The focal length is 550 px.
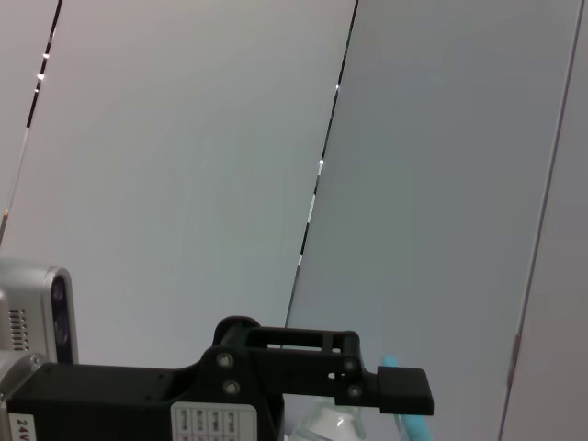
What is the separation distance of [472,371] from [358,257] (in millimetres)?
228

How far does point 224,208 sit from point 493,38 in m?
0.394

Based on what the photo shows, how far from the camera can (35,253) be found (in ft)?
2.165

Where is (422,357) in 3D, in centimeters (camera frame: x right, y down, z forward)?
(13.0, 14.5, 59.7)

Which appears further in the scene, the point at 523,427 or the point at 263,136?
the point at 263,136

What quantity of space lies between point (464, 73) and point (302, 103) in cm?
25.5

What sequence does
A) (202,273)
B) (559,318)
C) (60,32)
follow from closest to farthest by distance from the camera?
(559,318)
(60,32)
(202,273)

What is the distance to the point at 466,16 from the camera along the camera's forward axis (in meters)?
0.647

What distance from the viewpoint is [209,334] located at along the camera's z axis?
76.7cm

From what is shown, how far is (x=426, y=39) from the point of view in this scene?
0.700 meters

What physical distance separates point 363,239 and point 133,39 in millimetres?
383

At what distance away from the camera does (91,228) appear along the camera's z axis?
0.686 m

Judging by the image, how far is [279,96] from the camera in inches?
31.19

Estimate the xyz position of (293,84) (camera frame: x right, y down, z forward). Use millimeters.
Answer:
(-9, -197, 801)

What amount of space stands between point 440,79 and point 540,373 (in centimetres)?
35.2

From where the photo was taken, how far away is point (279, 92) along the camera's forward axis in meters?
0.792

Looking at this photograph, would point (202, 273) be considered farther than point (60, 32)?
Yes

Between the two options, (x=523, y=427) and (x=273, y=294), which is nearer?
(x=523, y=427)

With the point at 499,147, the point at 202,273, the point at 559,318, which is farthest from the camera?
the point at 202,273

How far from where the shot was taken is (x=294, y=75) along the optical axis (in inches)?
31.54

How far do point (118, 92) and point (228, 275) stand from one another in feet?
0.910

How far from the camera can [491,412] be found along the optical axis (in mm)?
511

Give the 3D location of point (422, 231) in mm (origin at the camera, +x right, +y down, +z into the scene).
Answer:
(139, 10, 634)
